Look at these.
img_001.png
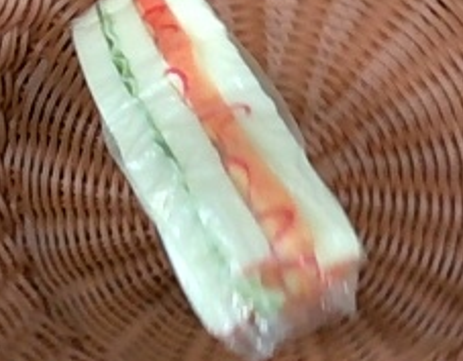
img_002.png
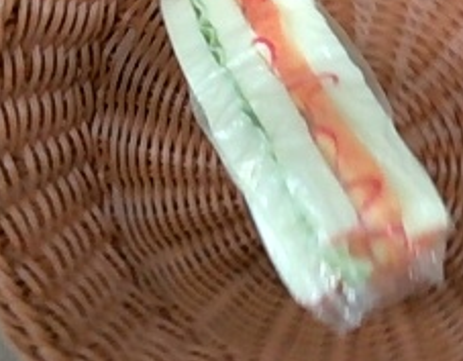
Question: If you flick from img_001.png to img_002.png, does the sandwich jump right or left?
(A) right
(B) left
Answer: (A)

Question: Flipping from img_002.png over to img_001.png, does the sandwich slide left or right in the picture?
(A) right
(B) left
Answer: (B)

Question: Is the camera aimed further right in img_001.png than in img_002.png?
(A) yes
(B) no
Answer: (A)

